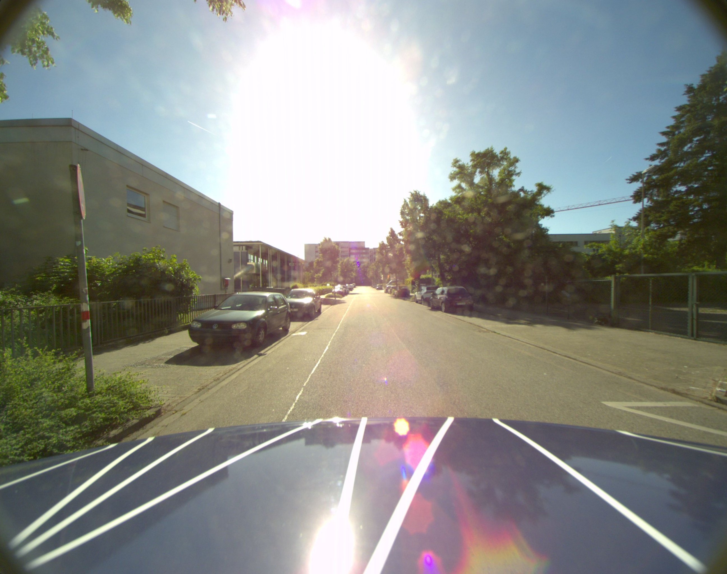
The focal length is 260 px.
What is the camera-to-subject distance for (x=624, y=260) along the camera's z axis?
21309 millimetres

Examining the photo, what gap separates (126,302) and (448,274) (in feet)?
80.8

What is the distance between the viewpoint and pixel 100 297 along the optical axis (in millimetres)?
8645

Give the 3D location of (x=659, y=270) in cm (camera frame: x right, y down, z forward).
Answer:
(2201, -147, 1909)

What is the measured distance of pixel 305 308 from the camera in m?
12.8

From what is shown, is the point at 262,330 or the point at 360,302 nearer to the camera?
the point at 262,330

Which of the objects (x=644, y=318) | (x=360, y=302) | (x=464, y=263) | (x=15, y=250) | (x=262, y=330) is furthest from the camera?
(x=360, y=302)

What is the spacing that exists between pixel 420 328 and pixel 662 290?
22278 millimetres

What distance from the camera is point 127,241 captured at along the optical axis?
1247 cm

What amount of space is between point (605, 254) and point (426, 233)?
16515 mm

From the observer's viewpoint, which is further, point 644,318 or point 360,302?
point 360,302

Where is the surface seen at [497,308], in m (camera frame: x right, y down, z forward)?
(8.37, 1.19, 16.09)

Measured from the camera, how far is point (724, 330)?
913cm

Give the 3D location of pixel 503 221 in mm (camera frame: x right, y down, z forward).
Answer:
(9476, -4665, 17500)

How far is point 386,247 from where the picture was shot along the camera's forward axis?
124 ft

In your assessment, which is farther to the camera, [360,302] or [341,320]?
[360,302]

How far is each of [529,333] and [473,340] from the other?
89.7 inches

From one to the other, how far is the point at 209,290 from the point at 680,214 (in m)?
39.7

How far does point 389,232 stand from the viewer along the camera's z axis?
129 feet

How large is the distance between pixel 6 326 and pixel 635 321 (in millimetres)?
21305

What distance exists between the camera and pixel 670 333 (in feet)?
28.1

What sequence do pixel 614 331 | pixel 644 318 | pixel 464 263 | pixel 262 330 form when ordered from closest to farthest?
pixel 262 330, pixel 614 331, pixel 644 318, pixel 464 263

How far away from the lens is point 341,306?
20.9 meters
